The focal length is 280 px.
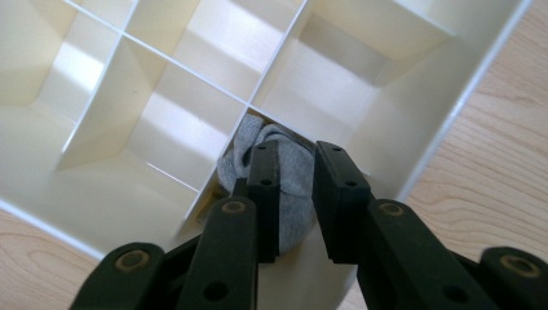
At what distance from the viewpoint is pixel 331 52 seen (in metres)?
0.155

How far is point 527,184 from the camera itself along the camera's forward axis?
164mm

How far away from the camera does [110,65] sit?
0.372ft

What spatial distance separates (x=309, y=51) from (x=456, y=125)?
0.095 metres

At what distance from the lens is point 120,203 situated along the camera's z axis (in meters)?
0.121

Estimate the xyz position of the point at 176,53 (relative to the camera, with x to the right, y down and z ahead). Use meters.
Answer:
(-0.054, -0.057, 0.155)

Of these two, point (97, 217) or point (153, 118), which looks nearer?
point (97, 217)

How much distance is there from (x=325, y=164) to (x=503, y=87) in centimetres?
14.0

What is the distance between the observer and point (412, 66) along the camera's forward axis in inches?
5.17

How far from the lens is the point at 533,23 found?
6.07 inches

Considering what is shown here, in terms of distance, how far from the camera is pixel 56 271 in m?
0.173

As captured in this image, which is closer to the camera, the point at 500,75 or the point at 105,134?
the point at 105,134

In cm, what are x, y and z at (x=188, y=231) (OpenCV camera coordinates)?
(-3.9, 3.5, 12.9)

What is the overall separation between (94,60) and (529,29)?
9.55 inches

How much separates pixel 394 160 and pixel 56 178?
0.431 ft

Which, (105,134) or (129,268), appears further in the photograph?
(105,134)

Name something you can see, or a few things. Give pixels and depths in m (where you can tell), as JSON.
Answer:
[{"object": "grey cloth", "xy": [284, 169]}, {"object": "divided tray", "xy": [446, 110], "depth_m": 0.085}]

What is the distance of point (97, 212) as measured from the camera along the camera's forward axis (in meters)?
0.107
